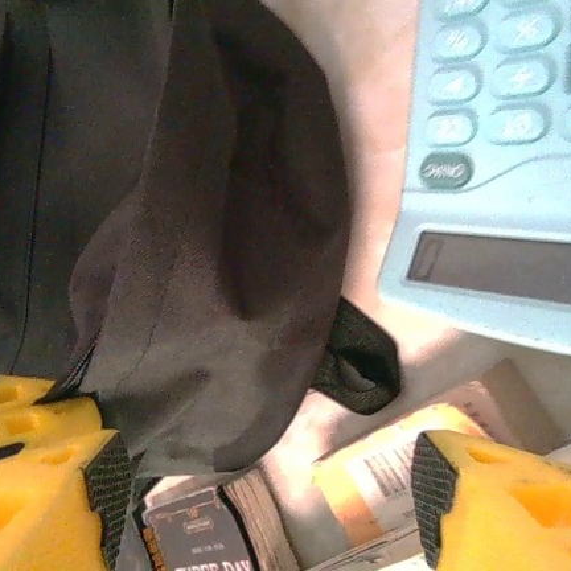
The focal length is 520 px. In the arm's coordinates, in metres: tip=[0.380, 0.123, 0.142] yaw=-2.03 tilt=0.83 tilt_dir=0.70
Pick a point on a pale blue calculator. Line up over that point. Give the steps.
Pale blue calculator: pixel (559, 135)
Where the gripper would land: (478, 346)
Gap right in the picture ≈ 0.012 m
Gap up in the picture ≈ 0.061 m
Picture right, in the arm's axes = (cos(yaw), sin(yaw)) = (cos(-2.03), sin(-2.03)) = (-0.443, -0.896)
Picture up, in the arm's axes = (-sin(yaw), cos(yaw)) = (0.896, -0.443)
Move = gap right · picture right + gap up · picture up = 0.012 · (-0.443, -0.896) + 0.061 · (0.896, -0.443) = (0.049, -0.038) m
Goal = tip + move = (0.380, 0.123) + (0.049, -0.038) = (0.429, 0.085) m
Length of the move = √(0.049² + (-0.038)²) = 0.062 m
Lined up before moving (within 0.02 m)? 0.062 ≥ 0.02, so no
